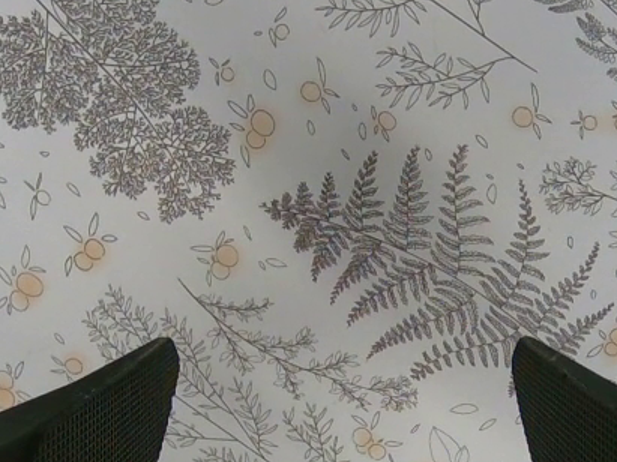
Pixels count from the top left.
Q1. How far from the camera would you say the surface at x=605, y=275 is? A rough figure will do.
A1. 25 cm

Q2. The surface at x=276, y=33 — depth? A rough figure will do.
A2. 25 cm

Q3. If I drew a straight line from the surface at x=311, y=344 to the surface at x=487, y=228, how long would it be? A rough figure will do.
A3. 9 cm

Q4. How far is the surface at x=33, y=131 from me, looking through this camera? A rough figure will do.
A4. 27 cm

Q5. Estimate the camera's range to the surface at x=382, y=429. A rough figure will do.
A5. 27 cm

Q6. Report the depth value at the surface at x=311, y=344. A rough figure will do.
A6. 27 cm

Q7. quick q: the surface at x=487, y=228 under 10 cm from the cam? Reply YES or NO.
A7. NO

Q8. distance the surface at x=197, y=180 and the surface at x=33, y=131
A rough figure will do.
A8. 7 cm

